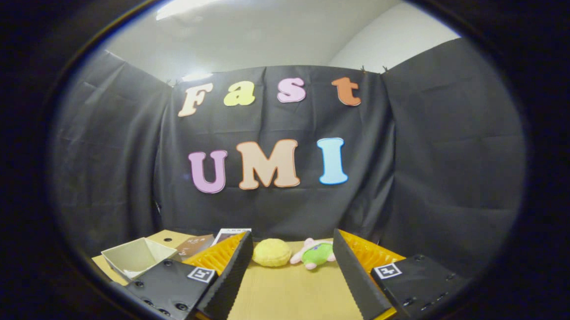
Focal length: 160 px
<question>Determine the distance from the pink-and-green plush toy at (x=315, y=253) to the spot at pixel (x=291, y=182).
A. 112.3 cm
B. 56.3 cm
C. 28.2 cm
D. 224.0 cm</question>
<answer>B.</answer>
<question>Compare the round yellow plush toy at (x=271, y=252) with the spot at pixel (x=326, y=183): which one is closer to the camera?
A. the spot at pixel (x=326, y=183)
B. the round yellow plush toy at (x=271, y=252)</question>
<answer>B.</answer>
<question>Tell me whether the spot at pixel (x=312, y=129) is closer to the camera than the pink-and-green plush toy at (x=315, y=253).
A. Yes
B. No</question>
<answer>B.</answer>
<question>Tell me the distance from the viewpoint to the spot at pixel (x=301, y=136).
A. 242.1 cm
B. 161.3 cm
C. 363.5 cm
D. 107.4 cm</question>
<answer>D.</answer>
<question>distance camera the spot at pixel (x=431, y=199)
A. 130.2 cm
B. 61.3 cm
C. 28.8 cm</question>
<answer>B.</answer>
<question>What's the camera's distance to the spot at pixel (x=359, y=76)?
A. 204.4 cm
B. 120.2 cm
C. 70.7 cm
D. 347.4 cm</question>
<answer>B.</answer>
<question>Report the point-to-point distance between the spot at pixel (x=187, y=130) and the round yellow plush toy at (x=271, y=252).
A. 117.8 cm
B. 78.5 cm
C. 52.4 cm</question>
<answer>A.</answer>
